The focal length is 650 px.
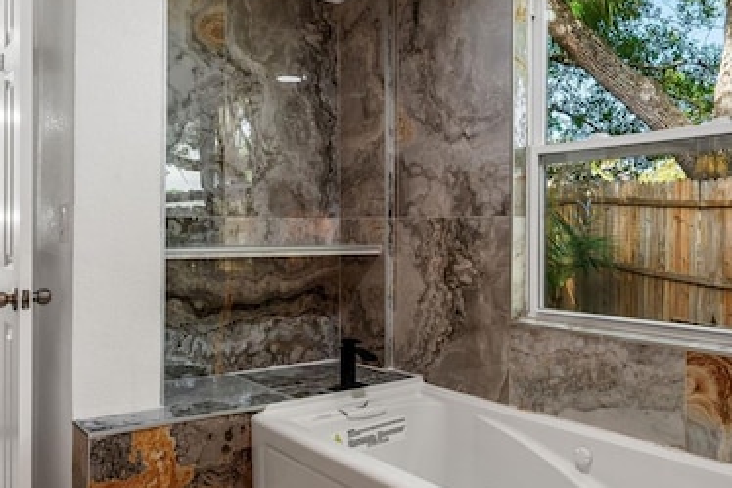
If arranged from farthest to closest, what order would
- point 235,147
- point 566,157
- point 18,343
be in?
point 235,147 > point 566,157 > point 18,343

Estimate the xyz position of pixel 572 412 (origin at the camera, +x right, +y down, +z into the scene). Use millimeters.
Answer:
(695, 568, 2223)

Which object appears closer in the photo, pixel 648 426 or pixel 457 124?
pixel 648 426

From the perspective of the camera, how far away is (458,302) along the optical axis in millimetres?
2621

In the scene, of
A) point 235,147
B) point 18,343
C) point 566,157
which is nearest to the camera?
point 18,343

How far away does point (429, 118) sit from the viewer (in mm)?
2744

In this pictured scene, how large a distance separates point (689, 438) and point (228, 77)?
2189 mm

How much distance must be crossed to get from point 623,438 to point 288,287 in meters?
1.55

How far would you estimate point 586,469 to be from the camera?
2074 millimetres

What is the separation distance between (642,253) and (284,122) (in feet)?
5.37

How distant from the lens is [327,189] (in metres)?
3.14

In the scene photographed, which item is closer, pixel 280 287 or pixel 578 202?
pixel 578 202

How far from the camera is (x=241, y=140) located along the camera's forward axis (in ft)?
9.34

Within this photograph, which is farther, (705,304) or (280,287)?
(280,287)

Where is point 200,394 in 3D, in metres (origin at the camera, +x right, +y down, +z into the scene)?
(-0.63, 0.57, 2.44)

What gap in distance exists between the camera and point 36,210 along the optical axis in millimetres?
2502

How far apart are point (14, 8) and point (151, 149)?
618 millimetres

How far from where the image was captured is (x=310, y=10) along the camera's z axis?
306 cm

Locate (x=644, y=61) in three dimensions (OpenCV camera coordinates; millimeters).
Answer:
(925, -606, 2179)

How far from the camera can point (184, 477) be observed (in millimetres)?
2128

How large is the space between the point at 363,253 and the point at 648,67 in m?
1.37

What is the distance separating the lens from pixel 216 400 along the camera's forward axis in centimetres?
236

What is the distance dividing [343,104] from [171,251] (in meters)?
1.22
